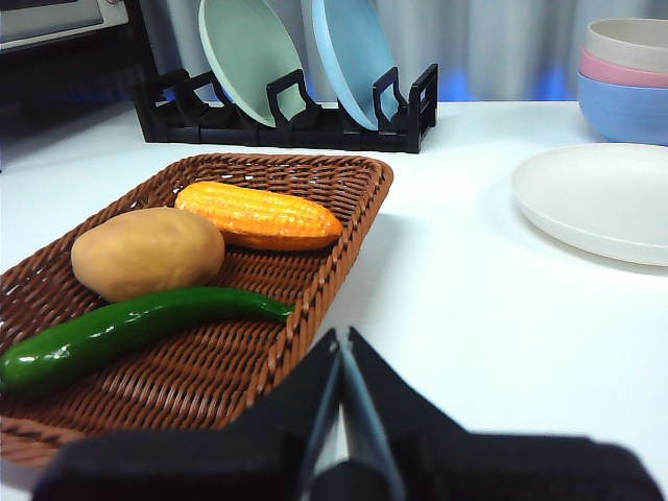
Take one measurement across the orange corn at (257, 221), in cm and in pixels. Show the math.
Actual size ≈ 4.4 cm
Edge pixels: (253, 248), (263, 190)
Size in pixels = √((263 - 253)² + (248 - 190)²) = 59 px
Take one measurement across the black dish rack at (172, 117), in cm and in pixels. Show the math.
Actual size ≈ 9.8 cm
Edge pixels: (285, 75), (286, 147)
Size in pixels = √((286 - 285)² + (147 - 75)²) = 72 px
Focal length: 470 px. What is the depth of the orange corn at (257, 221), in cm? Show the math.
Distance = focal length · actual size / size in pixels = 470 · 4.4 / 59 = 35.1 cm
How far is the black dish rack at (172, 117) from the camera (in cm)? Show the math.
Distance = focal length · actual size / size in pixels = 470 · 9.8 / 72 = 64.0 cm
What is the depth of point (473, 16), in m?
0.698
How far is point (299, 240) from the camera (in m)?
0.336
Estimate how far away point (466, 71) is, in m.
0.750
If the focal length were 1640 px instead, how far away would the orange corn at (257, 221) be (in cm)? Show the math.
Distance = focal length · actual size / size in pixels = 1640 · 4.4 / 59 = 122.3 cm
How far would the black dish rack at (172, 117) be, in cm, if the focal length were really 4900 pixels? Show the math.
Distance = focal length · actual size / size in pixels = 4900 · 9.8 / 72 = 666.9 cm
